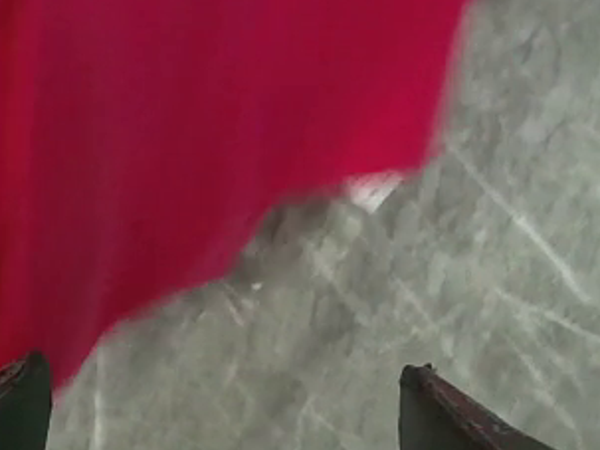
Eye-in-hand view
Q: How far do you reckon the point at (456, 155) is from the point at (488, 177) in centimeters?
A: 2.2 cm
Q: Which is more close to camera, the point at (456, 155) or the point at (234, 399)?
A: the point at (234, 399)
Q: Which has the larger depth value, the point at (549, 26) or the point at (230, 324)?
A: the point at (549, 26)
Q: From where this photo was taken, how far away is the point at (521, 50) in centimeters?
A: 48.6 cm
